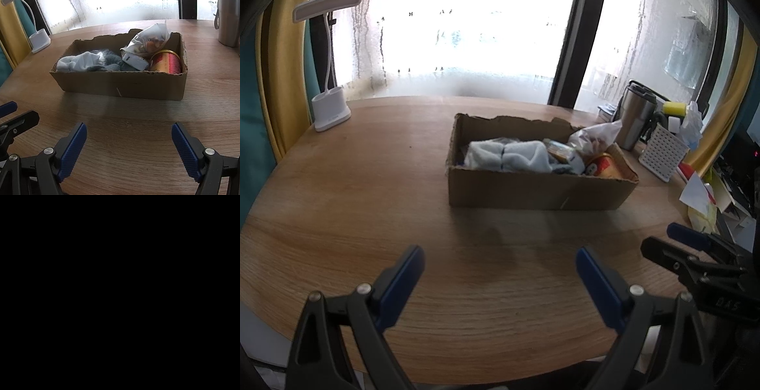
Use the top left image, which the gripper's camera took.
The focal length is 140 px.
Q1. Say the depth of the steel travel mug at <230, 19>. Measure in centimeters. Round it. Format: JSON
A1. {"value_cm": 22}

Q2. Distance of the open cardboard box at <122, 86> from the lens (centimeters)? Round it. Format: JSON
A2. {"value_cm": 22}

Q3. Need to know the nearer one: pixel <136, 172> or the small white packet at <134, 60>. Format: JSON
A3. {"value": "pixel <136, 172>"}

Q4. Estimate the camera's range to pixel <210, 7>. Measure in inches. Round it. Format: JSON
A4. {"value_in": 15}

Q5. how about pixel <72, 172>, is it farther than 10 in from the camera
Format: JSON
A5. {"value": false}

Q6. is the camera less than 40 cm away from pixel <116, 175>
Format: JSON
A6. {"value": true}

